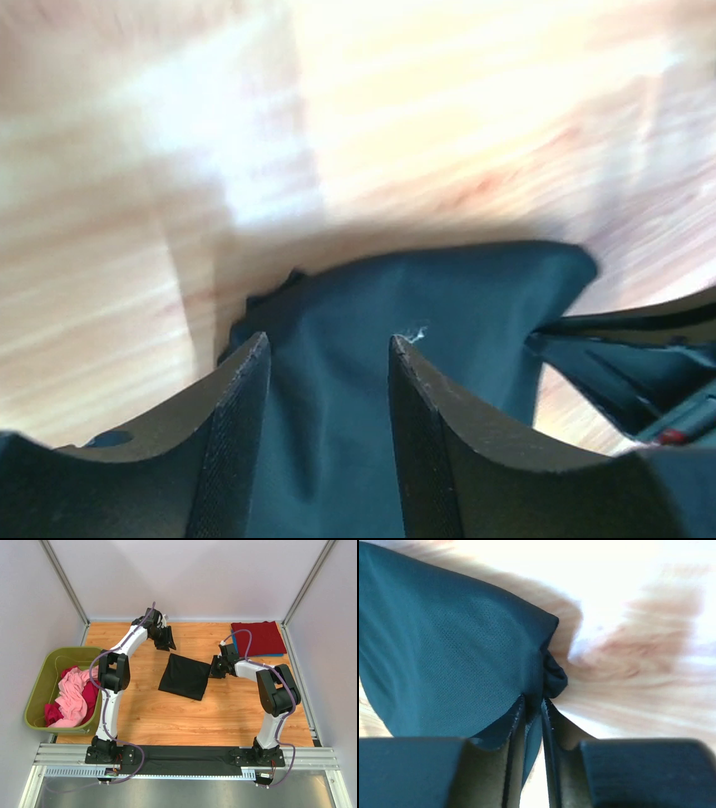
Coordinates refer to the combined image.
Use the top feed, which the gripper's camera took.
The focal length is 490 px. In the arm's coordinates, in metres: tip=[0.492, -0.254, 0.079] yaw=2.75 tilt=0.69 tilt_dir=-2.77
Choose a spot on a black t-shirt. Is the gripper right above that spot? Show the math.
Black t-shirt: pixel (423, 313)
Going straight down, the gripper lands at: (249, 275)
Offset right in the image ~ 0.079 m
Offset up in the image ~ -0.030 m
Image right, in the arm's axes = (cos(yaw), sin(yaw)) = (cos(2.75), sin(2.75)) = (-0.924, 0.382)
Image up, in the arm's axes = (-sin(yaw), cos(yaw)) = (-0.382, -0.924)
Move = offset right * image right + offset up * image up = 0.079 * (-0.924, 0.382) + (-0.030) * (-0.382, -0.924) = (-0.062, 0.058) m
New position = tip + move = (0.492, -0.254) + (-0.062, 0.058) = (0.430, -0.196) m
Length of the move = sqrt((-0.062)**2 + 0.058**2) = 0.085 m
Lined up (within 0.02 m)? 0.085 >= 0.02, so no
